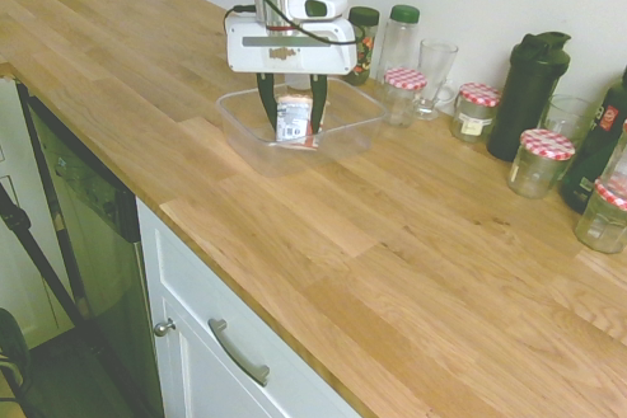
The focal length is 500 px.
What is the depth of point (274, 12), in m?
0.678
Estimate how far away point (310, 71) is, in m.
0.738
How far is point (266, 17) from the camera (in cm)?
68.9
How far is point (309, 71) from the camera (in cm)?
73.9
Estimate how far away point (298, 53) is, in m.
0.721
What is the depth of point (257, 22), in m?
0.723
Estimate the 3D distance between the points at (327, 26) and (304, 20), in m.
0.034
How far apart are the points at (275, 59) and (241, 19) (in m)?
0.076
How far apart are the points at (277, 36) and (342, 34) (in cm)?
10.2
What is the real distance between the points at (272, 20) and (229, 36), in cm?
9.4
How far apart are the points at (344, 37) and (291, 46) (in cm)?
8.2
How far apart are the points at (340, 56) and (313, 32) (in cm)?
5.0
